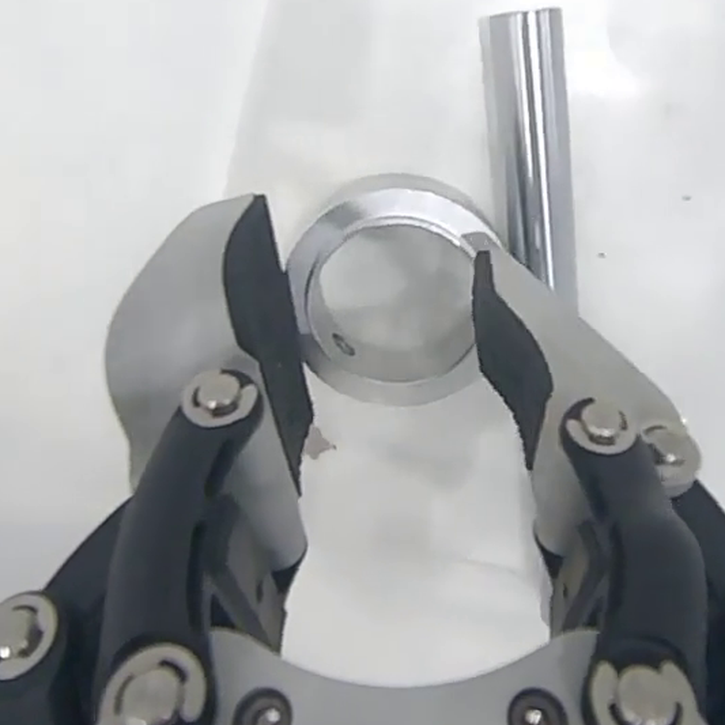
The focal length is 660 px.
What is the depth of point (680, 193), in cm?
14.1
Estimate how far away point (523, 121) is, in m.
0.134
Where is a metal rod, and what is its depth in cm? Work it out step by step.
Location: (528, 144)
Edges: (491, 162), (568, 157)
Apparent span = sqrt((568 - 491)^2 + (162 - 157)^2) = 77 px
Real span ≈ 1.6 cm
Depth = focal length * real span / apparent span = 660 * 1.6 / 77 = 13.7 cm
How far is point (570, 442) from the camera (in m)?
0.087
